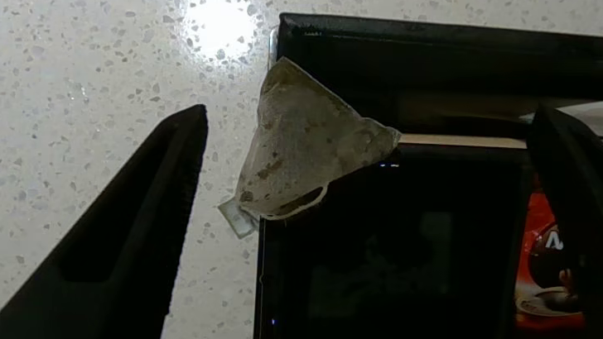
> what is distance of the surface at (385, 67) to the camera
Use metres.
0.163 m
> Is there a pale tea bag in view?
Yes
